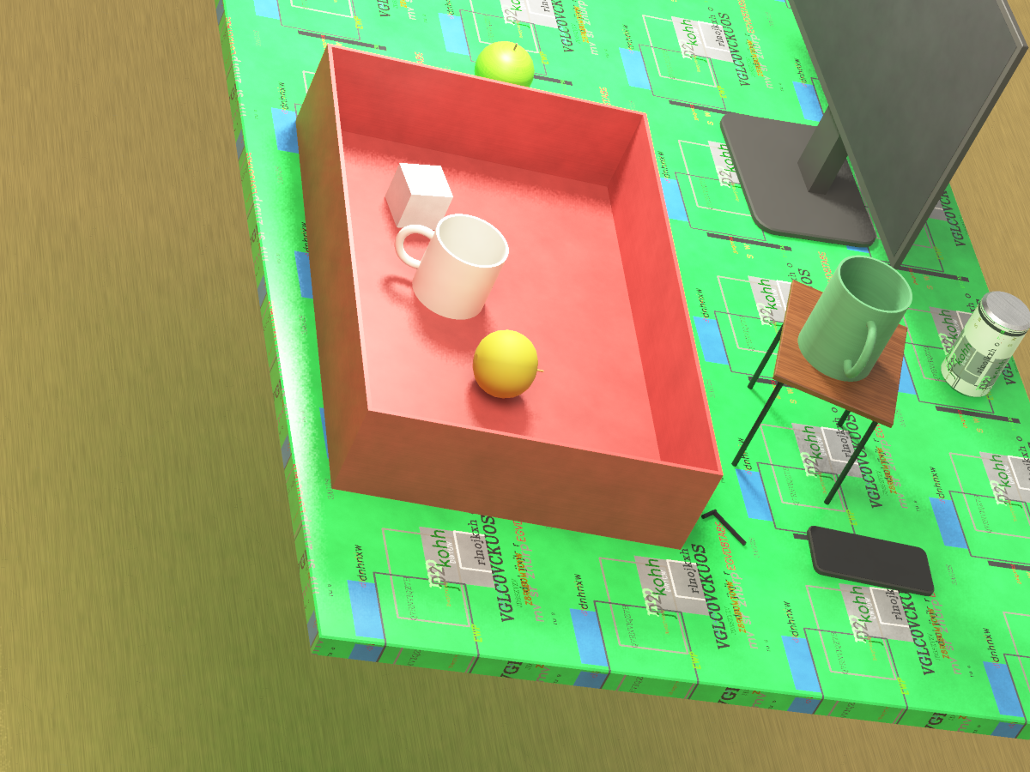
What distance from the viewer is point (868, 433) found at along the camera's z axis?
371.8 cm

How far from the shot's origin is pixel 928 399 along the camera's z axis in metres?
3.998

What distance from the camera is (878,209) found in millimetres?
3999

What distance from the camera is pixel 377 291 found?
3.772m

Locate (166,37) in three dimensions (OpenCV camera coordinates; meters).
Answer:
(-0.535, -0.535, 5.150)

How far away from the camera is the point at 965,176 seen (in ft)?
18.579

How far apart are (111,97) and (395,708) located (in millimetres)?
1172

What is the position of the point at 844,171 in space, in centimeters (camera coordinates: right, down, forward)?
(41.7, -27.1, 425.5)

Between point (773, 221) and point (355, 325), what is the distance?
2.521 feet

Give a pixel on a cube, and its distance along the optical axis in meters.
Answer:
[418,196], 3.838 meters

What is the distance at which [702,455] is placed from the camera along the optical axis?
362.5 centimetres

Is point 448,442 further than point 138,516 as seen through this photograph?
No

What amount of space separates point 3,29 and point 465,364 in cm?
155.4

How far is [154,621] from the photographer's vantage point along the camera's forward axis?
427.9 centimetres

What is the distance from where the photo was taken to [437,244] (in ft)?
12.285

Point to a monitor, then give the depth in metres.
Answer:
[877,116], 4.027 metres

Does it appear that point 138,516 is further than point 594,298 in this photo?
Yes

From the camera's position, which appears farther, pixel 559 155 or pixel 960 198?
pixel 960 198

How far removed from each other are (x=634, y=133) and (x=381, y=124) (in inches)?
11.99
